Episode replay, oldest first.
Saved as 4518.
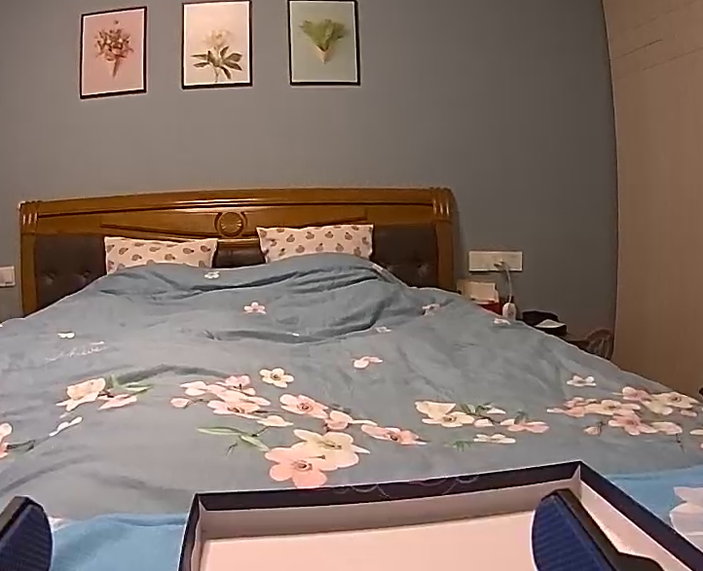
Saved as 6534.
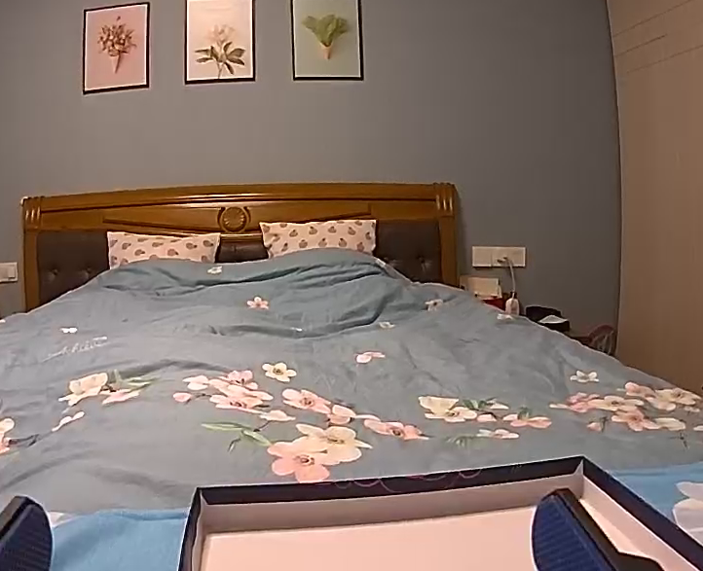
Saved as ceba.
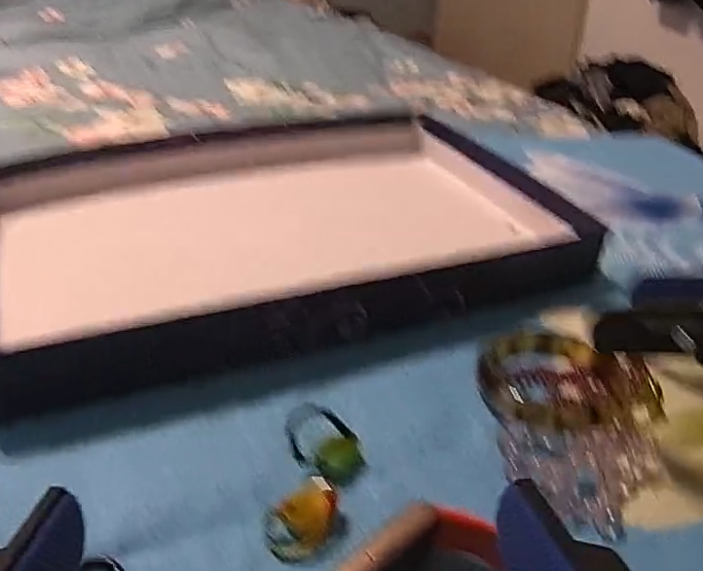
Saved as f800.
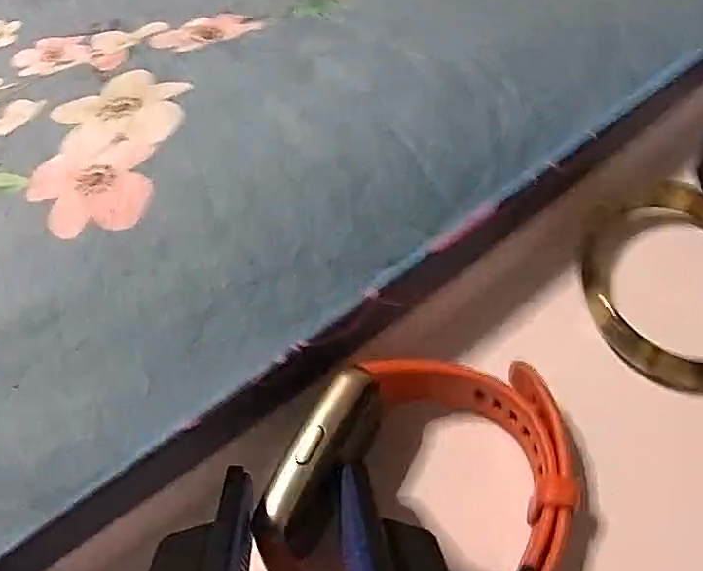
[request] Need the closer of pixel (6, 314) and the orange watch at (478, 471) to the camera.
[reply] the orange watch at (478, 471)
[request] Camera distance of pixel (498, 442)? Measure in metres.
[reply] 0.14 m
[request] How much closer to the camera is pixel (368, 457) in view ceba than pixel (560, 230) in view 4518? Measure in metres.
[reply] 2.44 m
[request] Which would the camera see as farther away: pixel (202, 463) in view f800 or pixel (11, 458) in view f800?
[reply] pixel (11, 458) in view f800
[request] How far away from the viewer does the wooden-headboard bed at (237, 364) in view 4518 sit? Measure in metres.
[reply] 1.06 m
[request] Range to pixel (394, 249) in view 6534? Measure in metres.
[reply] 2.37 m
